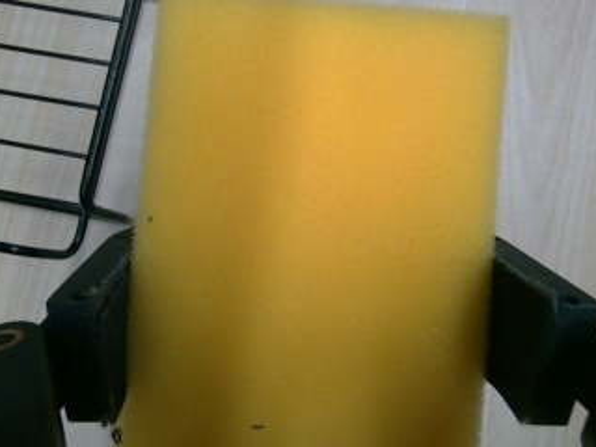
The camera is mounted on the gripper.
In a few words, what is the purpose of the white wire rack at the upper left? The wire rack is black, and its purpose is unclear.
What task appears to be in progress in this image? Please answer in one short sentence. The gripper appears to be grasping a block of yellow foam or sponge.
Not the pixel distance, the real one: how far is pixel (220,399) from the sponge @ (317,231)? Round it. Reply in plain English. The actual distance between pixel (220,399) and the sponge @ (317,231) is close to 3 centimeters.
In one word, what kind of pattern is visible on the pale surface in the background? Woodgrain
